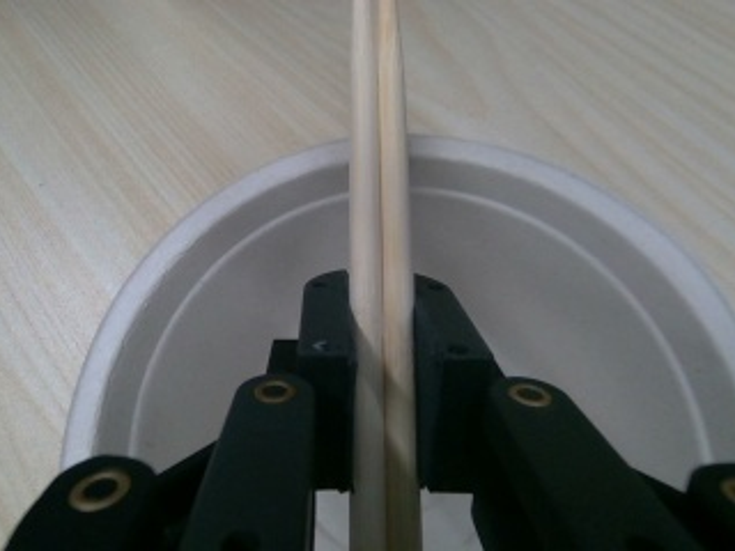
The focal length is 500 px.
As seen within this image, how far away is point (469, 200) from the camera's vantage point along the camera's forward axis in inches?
4.60

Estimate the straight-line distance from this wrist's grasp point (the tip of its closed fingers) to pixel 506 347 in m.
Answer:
0.04

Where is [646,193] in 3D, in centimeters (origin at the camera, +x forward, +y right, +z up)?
(16.3, 8.7, 2.6)

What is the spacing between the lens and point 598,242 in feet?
0.37

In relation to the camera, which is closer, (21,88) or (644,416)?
(644,416)

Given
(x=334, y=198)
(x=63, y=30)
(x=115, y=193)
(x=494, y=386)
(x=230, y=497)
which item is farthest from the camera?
(x=63, y=30)

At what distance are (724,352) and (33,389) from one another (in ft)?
0.55

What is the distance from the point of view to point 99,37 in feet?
0.58

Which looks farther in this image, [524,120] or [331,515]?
[524,120]

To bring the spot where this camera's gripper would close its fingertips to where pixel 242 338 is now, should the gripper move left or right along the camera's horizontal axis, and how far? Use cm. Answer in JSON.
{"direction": "left", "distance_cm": 2.5}

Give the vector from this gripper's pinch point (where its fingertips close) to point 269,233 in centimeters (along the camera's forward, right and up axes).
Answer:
(0.1, -2.1, 1.6)

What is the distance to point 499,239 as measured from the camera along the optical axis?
0.12 meters

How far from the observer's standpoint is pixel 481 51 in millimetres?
181

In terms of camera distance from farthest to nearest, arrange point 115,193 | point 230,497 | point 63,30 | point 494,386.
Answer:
point 63,30
point 115,193
point 494,386
point 230,497

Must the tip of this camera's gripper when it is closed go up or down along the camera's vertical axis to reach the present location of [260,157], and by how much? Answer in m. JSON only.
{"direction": "up", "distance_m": 0.046}

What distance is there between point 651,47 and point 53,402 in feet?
0.74

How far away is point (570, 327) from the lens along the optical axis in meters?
0.12

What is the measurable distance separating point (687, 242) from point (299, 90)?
132 millimetres

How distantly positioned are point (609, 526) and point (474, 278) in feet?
0.24

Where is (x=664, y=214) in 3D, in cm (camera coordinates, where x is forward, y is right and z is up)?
(16.1, 9.1, 1.9)

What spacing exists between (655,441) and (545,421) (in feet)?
0.15

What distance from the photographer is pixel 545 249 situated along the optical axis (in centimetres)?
11.9

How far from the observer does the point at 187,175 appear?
160mm

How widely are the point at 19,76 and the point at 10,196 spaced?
0.166 ft

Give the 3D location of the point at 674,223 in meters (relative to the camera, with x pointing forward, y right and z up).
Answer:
(0.160, 0.093, 0.016)

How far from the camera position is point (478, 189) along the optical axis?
11.7cm

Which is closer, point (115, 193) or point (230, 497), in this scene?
point (230, 497)
